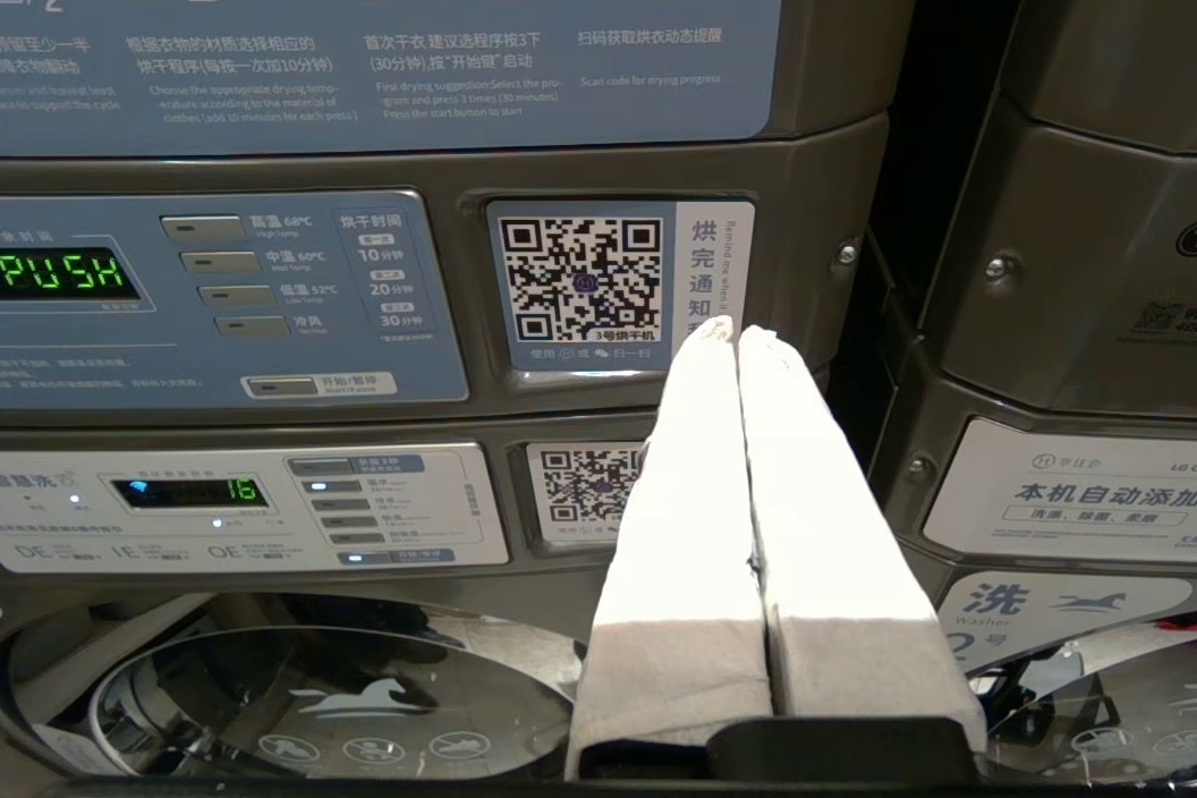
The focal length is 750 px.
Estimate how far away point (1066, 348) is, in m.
0.326
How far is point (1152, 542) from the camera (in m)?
0.424
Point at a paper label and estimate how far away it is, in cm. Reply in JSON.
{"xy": [1011, 612], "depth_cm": 48.6}
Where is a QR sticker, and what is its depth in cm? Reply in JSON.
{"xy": [583, 261], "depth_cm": 29.0}
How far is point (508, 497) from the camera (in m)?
0.387
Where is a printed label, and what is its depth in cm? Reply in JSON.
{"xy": [1046, 495], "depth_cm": 39.9}
